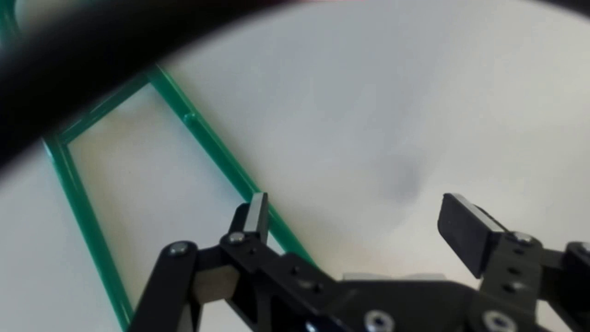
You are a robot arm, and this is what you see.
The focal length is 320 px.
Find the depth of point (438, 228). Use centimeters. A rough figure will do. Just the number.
16
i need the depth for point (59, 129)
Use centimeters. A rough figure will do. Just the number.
15
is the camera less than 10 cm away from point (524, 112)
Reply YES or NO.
NO
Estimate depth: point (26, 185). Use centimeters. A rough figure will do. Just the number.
15
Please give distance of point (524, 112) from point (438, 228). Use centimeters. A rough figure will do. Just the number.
7
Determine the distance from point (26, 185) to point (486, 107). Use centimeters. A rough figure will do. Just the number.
23
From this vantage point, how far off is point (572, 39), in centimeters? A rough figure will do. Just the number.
15
